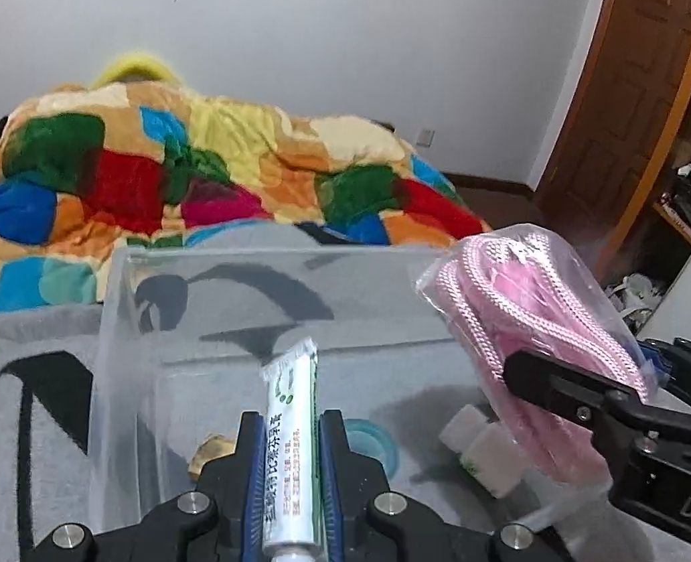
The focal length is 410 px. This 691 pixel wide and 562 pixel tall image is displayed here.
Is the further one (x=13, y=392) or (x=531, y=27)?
(x=531, y=27)

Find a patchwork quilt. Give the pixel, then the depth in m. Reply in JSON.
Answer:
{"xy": [194, 177], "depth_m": 0.623}

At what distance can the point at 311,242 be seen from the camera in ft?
1.432

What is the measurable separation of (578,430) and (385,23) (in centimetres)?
176.2

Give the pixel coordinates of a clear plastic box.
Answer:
[134,358]

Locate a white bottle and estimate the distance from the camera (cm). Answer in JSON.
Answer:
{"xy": [485, 445], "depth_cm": 18.2}

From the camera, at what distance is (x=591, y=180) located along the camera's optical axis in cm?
192.9

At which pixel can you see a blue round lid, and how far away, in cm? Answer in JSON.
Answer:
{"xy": [371, 441], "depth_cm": 17.5}

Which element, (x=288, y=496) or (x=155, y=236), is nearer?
(x=288, y=496)

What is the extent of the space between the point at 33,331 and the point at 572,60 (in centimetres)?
261.8

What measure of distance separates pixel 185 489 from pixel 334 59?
1697 millimetres

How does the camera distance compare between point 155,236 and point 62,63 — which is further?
point 62,63

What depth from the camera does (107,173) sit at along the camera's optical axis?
0.504 meters

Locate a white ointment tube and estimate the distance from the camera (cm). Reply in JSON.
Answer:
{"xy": [291, 445], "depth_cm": 10.1}

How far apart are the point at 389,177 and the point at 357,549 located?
693 mm

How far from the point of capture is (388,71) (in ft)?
5.386

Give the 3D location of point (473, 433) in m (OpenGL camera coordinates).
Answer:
(0.066, -0.075, -0.191)

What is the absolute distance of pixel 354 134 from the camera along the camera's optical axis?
794 mm

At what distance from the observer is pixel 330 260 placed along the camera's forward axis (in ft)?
0.698

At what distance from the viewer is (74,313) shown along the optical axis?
13.87 inches

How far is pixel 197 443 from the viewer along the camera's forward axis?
0.180 meters

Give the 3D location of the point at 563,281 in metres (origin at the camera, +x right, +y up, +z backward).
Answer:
(0.085, 0.002, -0.145)
